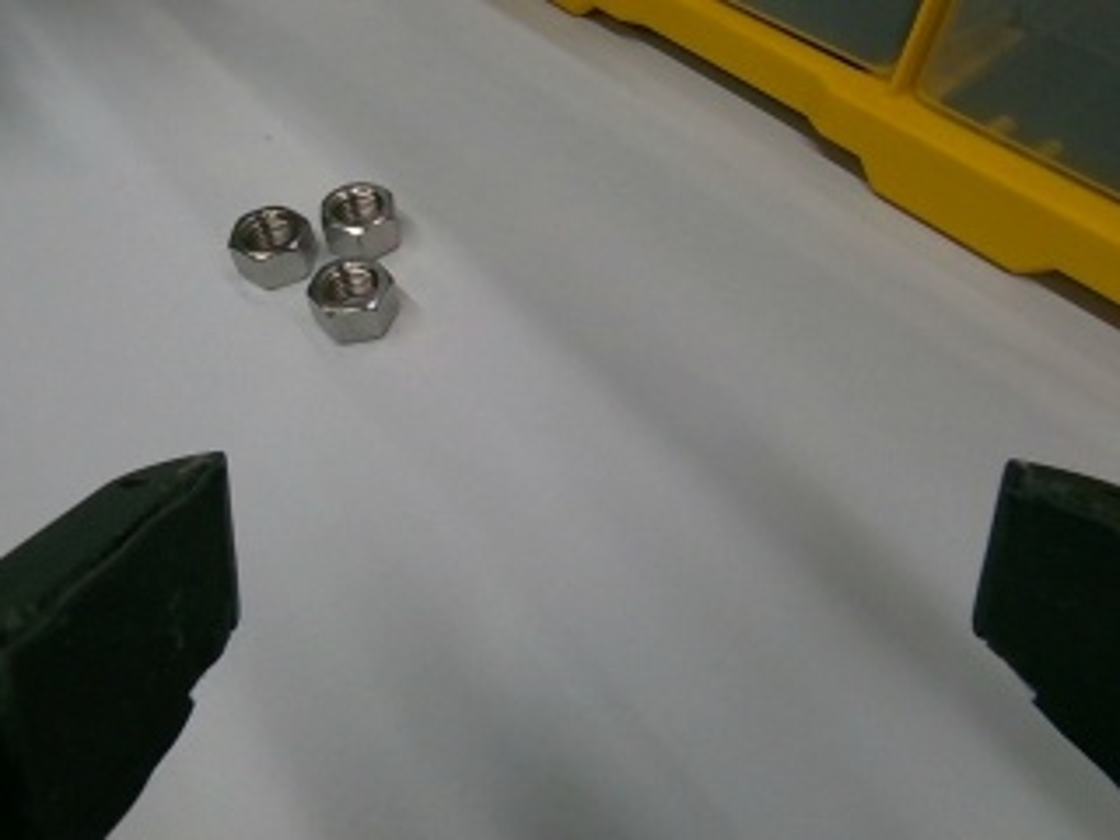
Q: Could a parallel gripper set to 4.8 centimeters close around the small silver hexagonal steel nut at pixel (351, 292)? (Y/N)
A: Y
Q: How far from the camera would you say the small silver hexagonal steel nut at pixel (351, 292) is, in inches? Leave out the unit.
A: 8.4
